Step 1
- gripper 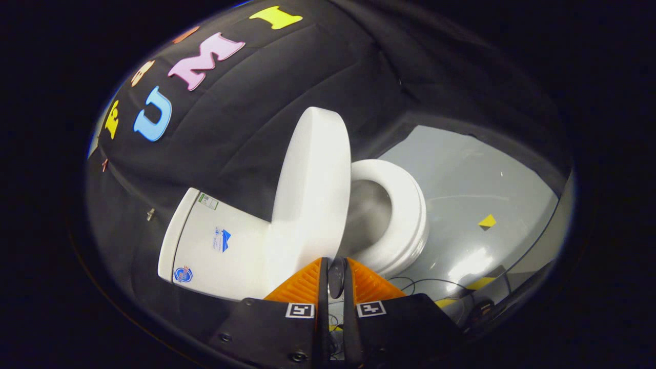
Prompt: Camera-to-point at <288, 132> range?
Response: Looks like 75.3 centimeters.

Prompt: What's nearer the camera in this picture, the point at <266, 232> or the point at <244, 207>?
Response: The point at <266, 232> is the nearer one.

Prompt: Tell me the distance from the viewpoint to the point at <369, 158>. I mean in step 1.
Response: Around 101.1 centimeters.

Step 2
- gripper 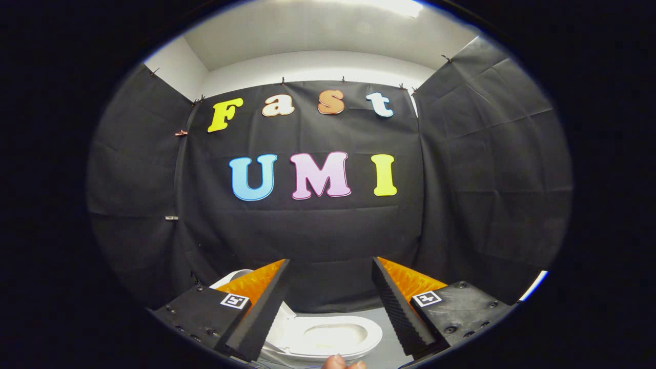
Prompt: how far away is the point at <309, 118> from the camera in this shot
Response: The depth is 105.6 centimeters.

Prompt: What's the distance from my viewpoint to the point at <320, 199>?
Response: Approximately 100.4 centimeters.

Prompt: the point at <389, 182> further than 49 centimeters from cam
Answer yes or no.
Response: Yes.

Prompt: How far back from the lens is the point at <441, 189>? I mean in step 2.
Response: 95.4 centimeters or so.

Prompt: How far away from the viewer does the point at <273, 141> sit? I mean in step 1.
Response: Approximately 76.1 centimeters.

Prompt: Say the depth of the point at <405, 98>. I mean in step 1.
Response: The point at <405, 98> sits about 78.4 centimeters away.

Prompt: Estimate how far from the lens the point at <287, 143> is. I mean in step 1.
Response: The point at <287, 143> sits about 79.1 centimeters away.

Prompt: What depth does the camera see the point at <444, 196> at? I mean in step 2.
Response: Roughly 92.6 centimeters.

